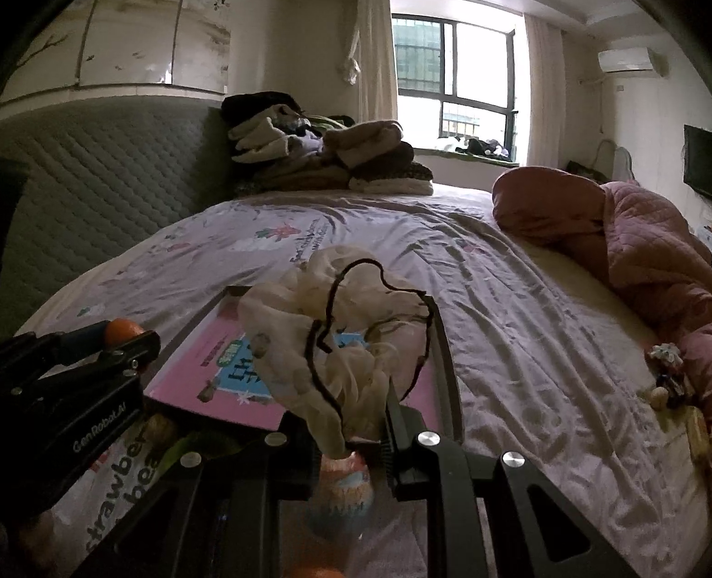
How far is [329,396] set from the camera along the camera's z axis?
0.078 meters

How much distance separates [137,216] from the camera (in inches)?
27.92

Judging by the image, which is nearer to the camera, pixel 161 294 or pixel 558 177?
pixel 161 294

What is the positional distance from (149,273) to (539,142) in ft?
10.205

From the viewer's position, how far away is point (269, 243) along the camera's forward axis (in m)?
0.591

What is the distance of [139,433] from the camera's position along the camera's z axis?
0.592ft

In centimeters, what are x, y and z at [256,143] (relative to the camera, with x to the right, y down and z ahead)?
(-46.6, -70.4, 115.8)

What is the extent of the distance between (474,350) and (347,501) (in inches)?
9.25

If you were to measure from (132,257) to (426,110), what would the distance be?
334.6cm

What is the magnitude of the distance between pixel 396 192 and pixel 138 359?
46.57 inches

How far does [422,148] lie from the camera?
249.1 centimetres

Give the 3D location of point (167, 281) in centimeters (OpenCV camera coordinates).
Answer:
(-35.3, -2.1, 44.3)

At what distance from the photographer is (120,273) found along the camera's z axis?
1.561ft

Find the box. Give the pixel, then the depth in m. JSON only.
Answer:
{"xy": [442, 355], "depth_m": 0.277}

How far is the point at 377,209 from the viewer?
82.6 cm

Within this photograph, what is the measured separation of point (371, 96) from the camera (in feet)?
6.892

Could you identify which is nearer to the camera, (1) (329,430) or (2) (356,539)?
(1) (329,430)

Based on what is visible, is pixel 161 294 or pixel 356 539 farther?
pixel 161 294
